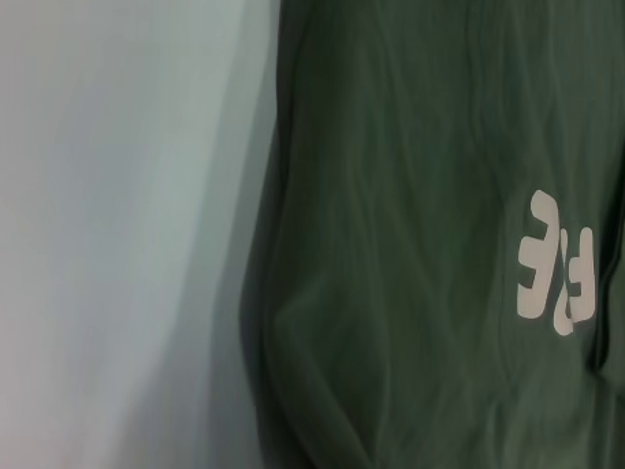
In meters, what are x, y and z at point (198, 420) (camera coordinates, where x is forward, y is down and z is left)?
(0.180, 0.040, 0.024)

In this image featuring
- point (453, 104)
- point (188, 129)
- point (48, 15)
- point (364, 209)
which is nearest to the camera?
point (48, 15)

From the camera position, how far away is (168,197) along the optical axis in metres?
0.171

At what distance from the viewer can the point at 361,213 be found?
0.211 metres

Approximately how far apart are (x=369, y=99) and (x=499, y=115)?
3.87 inches

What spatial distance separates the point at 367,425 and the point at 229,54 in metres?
0.099

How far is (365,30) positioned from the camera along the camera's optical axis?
212mm

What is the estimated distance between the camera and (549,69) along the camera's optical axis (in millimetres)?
358

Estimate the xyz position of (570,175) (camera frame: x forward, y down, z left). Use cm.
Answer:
(39.2, -2.7, -12.0)

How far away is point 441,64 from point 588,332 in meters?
0.211

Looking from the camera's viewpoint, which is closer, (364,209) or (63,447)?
(63,447)

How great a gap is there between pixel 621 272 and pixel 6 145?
1.259 ft

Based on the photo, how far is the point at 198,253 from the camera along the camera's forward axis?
0.588ft

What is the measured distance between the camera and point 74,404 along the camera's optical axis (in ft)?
0.495

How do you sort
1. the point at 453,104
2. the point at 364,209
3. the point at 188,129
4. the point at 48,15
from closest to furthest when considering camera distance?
the point at 48,15
the point at 188,129
the point at 364,209
the point at 453,104

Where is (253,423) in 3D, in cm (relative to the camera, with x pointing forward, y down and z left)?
(19.6, 4.4, 1.4)

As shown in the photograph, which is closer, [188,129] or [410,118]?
[188,129]

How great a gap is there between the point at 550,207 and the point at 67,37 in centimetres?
25.3

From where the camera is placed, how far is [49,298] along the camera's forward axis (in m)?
0.146

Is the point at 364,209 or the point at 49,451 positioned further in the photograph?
the point at 364,209

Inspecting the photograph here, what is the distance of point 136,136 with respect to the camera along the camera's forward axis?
0.163m

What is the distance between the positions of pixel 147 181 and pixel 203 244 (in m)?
0.021

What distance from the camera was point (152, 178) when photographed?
0.548 feet
